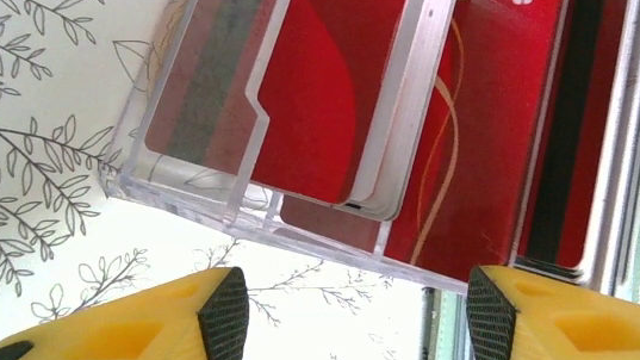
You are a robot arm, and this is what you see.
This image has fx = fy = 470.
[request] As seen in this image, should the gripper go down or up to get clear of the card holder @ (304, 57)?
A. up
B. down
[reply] B.
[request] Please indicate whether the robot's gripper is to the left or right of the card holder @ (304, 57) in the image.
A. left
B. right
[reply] B.
